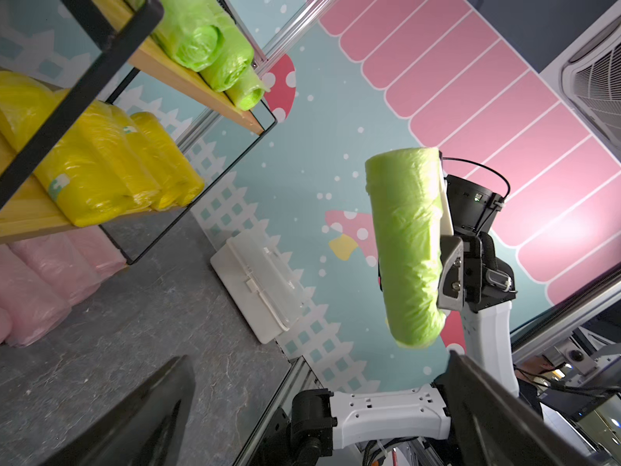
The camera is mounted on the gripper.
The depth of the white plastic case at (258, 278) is 62 centimetres.
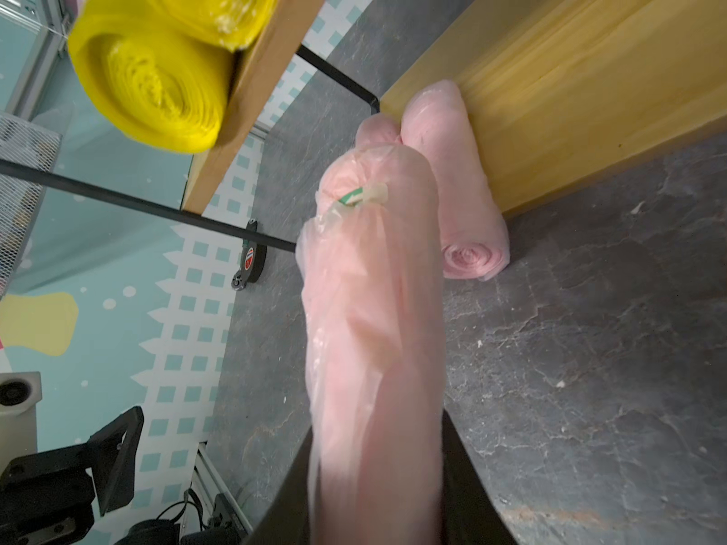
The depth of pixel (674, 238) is 14 centimetres.
